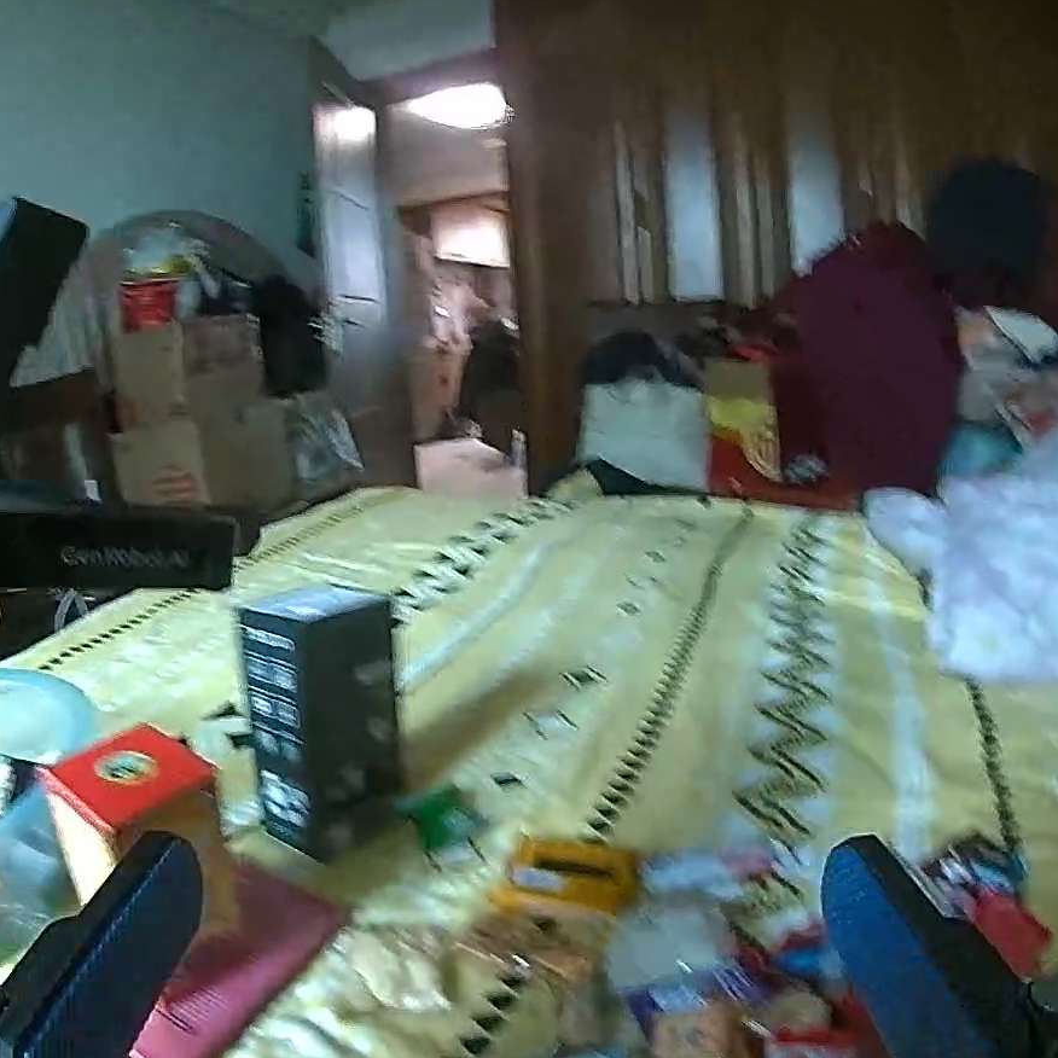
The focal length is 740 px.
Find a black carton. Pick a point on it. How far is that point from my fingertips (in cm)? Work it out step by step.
Where the fingertips would meet: pixel (521, 832), depth ~ 12.9 cm
Black carton: pixel (321, 718), depth ~ 49.9 cm
Forward = object depth - fingertip depth = 49.9 - 12.9 = 37.0 cm
Right of the fingertips ~ -13.5 cm
Down from the fingertips ~ 2.5 cm
Total distance = sqrt(forward**2 + right**2 + down**2) = sqrt(37.0**2 + (-13.5)**2 + 2.5**2) = 39.5 cm
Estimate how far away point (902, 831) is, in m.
0.499
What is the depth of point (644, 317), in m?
2.036
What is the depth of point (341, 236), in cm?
238.1
